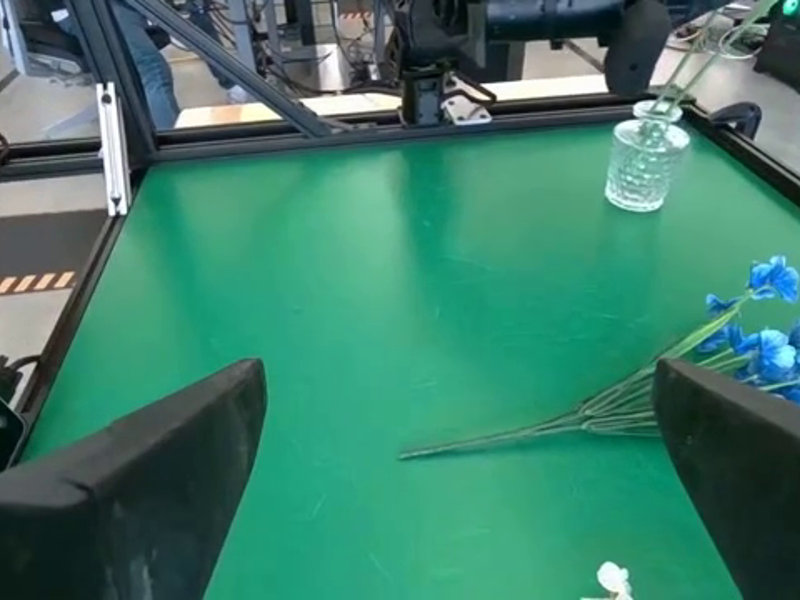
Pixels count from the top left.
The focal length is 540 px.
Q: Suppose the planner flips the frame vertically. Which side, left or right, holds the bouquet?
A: Right.
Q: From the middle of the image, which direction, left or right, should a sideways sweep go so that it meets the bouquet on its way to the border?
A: Right.
